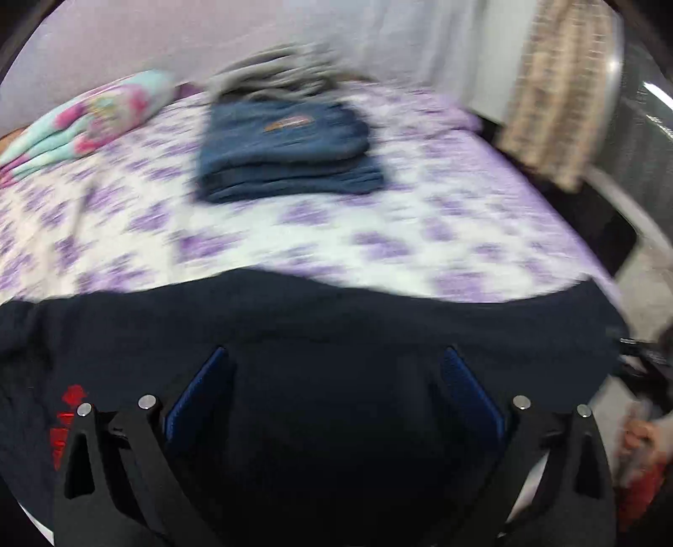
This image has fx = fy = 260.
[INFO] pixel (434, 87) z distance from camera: 0.71m
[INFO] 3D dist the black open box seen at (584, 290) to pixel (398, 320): no black open box in this image
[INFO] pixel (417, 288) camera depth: 0.20m
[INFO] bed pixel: (337, 236)
